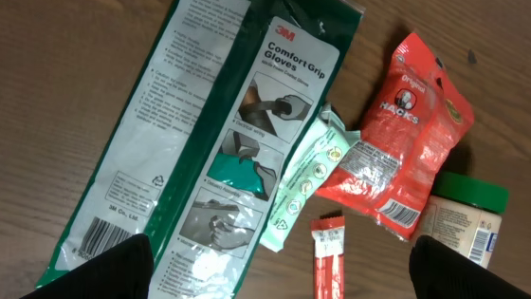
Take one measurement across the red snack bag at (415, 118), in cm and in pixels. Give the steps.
True span ≈ 15.4 cm
Endpoints: (364, 213), (443, 68)
Span in the image = √((443 - 364)² + (213 - 68)²) = 165 px
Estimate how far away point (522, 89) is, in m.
0.350
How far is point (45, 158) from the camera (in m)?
0.222
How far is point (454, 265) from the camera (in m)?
0.073
